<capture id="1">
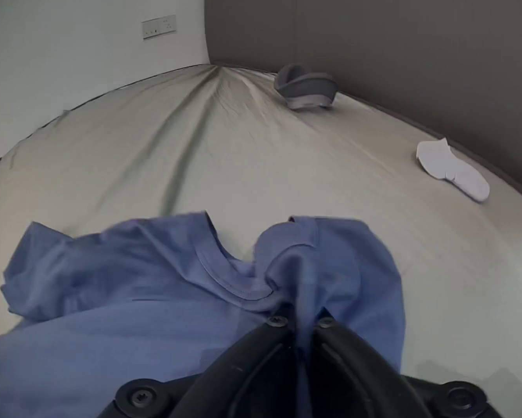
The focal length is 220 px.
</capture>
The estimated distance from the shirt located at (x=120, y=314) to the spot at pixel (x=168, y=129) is thirty-one centimetres.
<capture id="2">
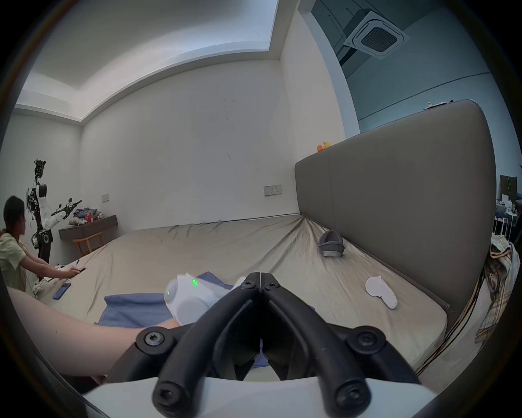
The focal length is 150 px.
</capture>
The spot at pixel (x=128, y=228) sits one hundred forty-seven centimetres from the camera.
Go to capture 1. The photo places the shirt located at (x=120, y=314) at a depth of fifteen centimetres.
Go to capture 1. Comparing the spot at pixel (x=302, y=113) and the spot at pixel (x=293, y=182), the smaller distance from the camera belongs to the spot at pixel (x=293, y=182).
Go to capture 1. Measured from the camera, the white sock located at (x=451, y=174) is twenty-three centimetres away.
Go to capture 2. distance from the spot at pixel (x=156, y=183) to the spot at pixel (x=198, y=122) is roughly eighty centimetres
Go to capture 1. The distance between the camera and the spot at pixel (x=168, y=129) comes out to thirty-seven centimetres.
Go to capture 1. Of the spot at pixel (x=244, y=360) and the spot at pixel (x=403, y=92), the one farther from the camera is the spot at pixel (x=403, y=92).
